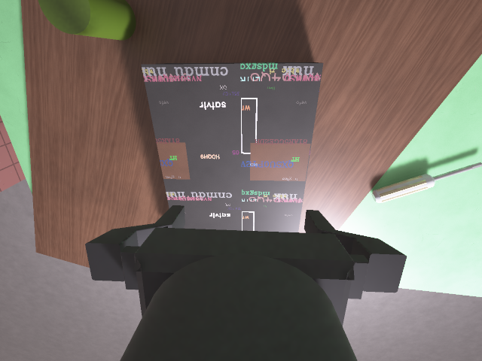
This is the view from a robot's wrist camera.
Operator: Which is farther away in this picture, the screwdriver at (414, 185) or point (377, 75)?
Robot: The screwdriver at (414, 185).
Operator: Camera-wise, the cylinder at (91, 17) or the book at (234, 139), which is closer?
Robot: The cylinder.
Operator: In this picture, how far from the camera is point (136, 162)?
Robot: 11.1 inches.
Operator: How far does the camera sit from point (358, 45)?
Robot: 8.4 inches.
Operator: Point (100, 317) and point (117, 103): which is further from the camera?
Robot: Point (100, 317).
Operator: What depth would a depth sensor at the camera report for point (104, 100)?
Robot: 9.8 inches.
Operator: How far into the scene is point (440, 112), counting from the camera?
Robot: 9.4 inches.
